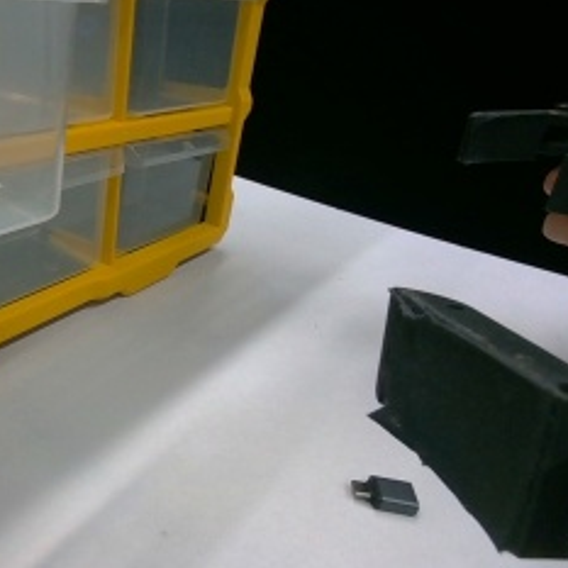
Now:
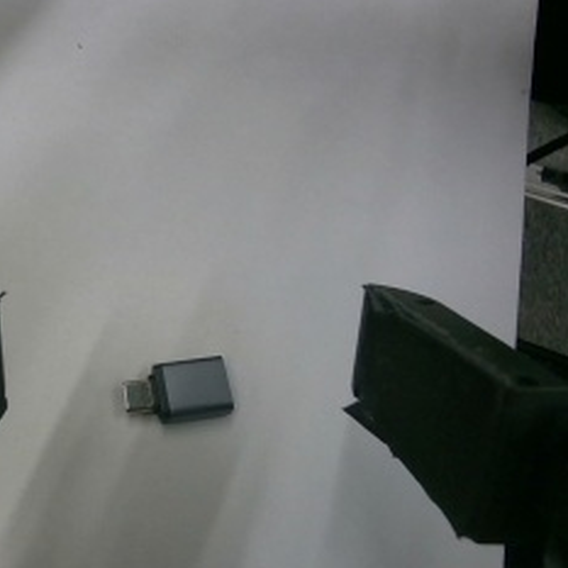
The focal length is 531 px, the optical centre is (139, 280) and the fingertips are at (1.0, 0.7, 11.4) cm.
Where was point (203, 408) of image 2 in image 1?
[400, 504]
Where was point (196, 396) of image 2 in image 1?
[396, 498]
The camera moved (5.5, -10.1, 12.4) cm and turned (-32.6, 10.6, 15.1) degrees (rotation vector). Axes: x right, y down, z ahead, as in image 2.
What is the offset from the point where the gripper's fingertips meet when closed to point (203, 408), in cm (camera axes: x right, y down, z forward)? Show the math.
Match in image 1: (400, 504)
Lens distortion: small
With the camera's turn undone = (400, 504) rotated by (32.6, -10.6, -15.1) degrees = (285, 132)
Shift in y = 132 - 408 = -276 px
Pixels from centre = 132 - 280 = -148 px
Depth = (focal length * move down - pixels from centre * move ahead) / shift = (531 * (-10.1) - (-148) * 12.4) / (-276) = (-5363.1 - (-1835.2)) / (-276) = -3527.9 / (-276) = 12.8 cm
Right of the camera = (x - centre x) * depth / focal length = (203 - 139) * 12.8 / 531 = 1.5 cm
Down from the camera = (y - centre y) * depth / focal length = (408 - 280) * 12.8 / 531 = 3.1 cm
Offset = (right, down, depth) - fingertips = (1.5, 3.1, 12.8) - (1.0, 0.7, 11.4) = (0.5, 2.4, 1.4) cm
Between the fingers? no
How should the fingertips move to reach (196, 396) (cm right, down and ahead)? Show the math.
Match in image 1: (396, 498)
Lens distortion: small
With the camera's turn undone = (396, 498) rotated by (32.6, -10.6, -15.1) degrees = (281, 128)
Shift in y = 128 - 396 = -268 px
Pixels from centre = 128 - 280 = -152 px
Depth = (focal length * move down - pixels from centre * move ahead) / shift = (531 * (-10.1) - (-152) * 12.4) / (-268) = (-5363.1 - (-1884.8)) / (-268) = -3478.3 / (-268) = 13.0 cm
Right of the camera = (x - centre x) * depth / focal length = (196 - 139) * 13.0 / 531 = 1.4 cm
Down from the camera = (y - centre y) * depth / focal length = (396 - 280) * 13.0 / 531 = 2.8 cm
Offset = (right, down, depth) - fingertips = (1.4, 2.8, 13.0) - (1.0, 0.7, 11.4) = (0.4, 2.1, 1.6) cm
Between the fingers? no
